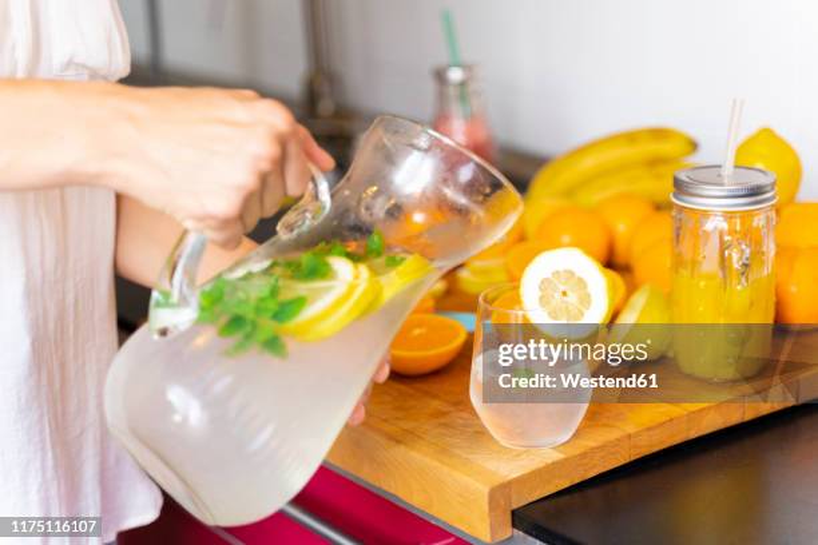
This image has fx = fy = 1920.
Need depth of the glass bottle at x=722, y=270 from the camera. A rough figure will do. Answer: 4 ft
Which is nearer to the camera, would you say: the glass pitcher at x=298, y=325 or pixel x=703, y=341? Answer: the glass pitcher at x=298, y=325
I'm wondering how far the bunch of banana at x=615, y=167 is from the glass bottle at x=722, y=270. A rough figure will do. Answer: 1 ft
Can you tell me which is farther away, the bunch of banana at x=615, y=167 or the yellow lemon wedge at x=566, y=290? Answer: the bunch of banana
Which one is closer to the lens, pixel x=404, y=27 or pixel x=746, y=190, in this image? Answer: pixel x=746, y=190
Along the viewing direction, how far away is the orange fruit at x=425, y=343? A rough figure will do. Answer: 5 ft
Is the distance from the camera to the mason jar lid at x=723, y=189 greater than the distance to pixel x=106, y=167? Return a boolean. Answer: true
